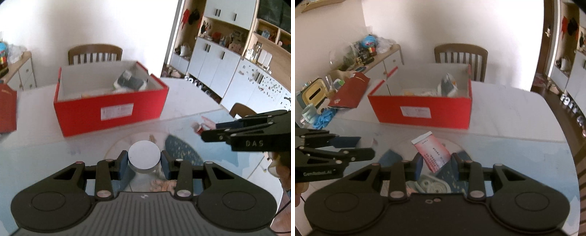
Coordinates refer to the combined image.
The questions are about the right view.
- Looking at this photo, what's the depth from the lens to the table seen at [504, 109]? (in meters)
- I'd estimate 0.407 meters.
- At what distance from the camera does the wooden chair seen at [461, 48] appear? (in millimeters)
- 975 millimeters from the camera.
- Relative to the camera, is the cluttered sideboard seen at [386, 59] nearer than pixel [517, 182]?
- No
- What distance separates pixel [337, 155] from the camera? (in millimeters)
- Estimated at 123 millimeters.
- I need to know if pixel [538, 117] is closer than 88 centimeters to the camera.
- Yes
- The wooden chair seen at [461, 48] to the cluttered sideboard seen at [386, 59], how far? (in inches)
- Around 24.0 inches, point to point.
